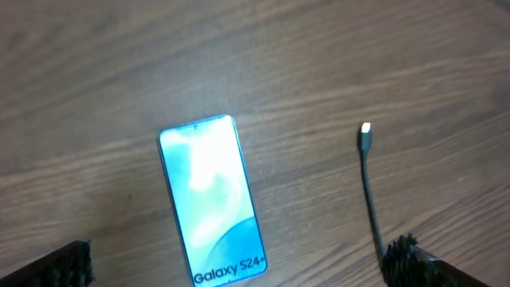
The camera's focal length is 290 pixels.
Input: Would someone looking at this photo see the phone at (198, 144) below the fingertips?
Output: no
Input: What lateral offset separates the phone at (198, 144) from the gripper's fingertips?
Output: left 0.030 meters
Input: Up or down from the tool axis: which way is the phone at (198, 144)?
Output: down
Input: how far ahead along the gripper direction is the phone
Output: 0.183 meters
